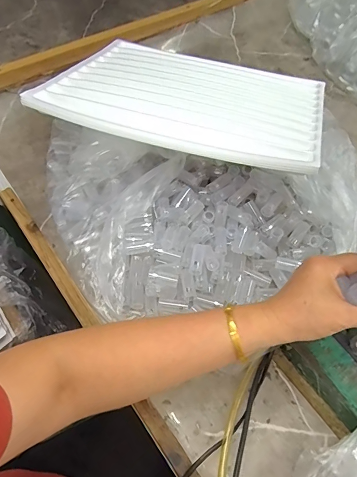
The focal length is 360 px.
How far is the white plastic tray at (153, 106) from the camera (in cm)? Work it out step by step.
Opposite edges: (19, 96), (321, 159)
True size ≈ 47.4 cm
Size in pixels = √((321 − 19)² + (159 − 96)²) = 309 px
Depth = focal length × true size / size in pixels = 360 × 47.4 / 309 = 55.2 cm
